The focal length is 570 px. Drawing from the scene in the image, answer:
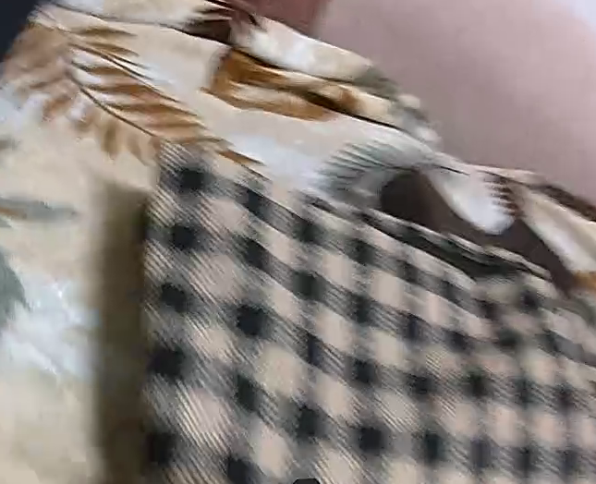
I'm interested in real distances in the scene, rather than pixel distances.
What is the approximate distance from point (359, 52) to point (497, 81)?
6.35 inches

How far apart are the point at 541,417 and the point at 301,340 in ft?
0.420

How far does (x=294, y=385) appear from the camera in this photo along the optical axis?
0.192 m

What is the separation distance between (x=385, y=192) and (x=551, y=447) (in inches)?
7.10

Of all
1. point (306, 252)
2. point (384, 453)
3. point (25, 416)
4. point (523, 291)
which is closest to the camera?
point (25, 416)

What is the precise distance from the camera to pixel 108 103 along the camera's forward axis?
0.305m

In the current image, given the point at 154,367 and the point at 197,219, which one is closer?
the point at 154,367

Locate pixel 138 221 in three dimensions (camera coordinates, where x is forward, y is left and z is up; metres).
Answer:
(0.254, 0.073, 0.010)

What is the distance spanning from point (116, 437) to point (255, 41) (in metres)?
0.354

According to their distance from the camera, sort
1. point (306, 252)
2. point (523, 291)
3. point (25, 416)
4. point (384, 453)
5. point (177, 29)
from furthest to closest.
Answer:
point (177, 29) > point (523, 291) > point (306, 252) > point (384, 453) > point (25, 416)

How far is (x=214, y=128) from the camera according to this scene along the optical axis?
35.2cm

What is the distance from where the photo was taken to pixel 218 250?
0.210 metres

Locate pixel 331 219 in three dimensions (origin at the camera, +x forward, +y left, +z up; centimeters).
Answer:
(25.7, -1.5, 1.0)

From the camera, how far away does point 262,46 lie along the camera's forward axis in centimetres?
44.6

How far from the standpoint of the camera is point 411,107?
1.840 ft

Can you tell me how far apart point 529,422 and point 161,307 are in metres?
0.173

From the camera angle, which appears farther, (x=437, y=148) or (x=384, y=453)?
(x=437, y=148)

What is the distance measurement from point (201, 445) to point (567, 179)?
623 millimetres

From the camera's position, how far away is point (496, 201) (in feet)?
1.813

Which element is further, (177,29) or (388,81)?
(388,81)

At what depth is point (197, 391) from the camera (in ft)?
0.556

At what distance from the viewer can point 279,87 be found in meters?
0.461

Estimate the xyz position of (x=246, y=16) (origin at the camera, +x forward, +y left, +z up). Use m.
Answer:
(0.440, 0.032, 0.185)
